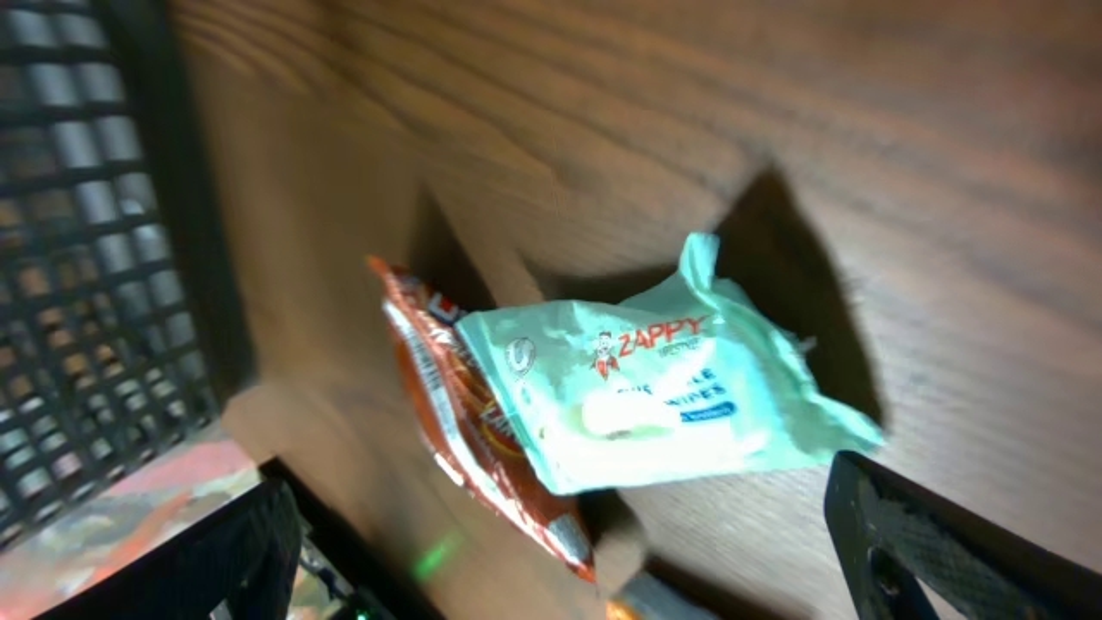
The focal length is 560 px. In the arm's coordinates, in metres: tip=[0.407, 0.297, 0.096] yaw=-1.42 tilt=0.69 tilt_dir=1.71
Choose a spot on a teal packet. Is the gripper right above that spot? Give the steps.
Teal packet: pixel (656, 390)
Going straight down, the gripper lands at: (729, 348)
Error right in the picture ≈ -0.018 m
Error up in the picture ≈ -0.018 m
Picture right, in the arm's axes = (cos(yaw), sin(yaw)) = (cos(-1.42), sin(-1.42)) = (0.150, -0.989)
Picture up, in the arm's axes = (-sin(yaw), cos(yaw)) = (0.989, 0.150)
Move = error right × picture right + error up × picture up = -0.018 × (0.150, -0.989) + (-0.018) × (0.989, 0.150) = (-0.021, 0.015) m
New position = tip + move = (0.407, 0.297) + (-0.021, 0.015) = (0.386, 0.312) m
Distance to move = √((-0.021)² + 0.015²) = 0.026 m
Lined up (within 0.02 m)? 0.026 ≥ 0.02, so no
